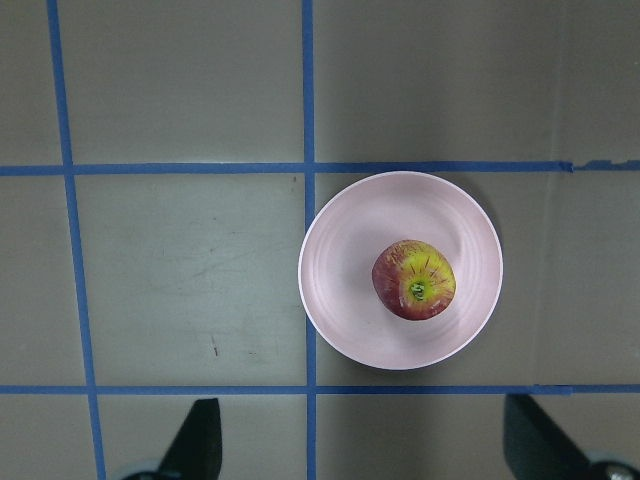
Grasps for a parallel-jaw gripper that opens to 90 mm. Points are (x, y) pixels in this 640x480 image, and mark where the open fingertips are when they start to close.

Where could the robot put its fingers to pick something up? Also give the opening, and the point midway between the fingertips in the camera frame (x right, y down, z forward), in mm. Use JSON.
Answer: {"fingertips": [[370, 301], [453, 250]], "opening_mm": 90, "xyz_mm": [80, 35, 430]}

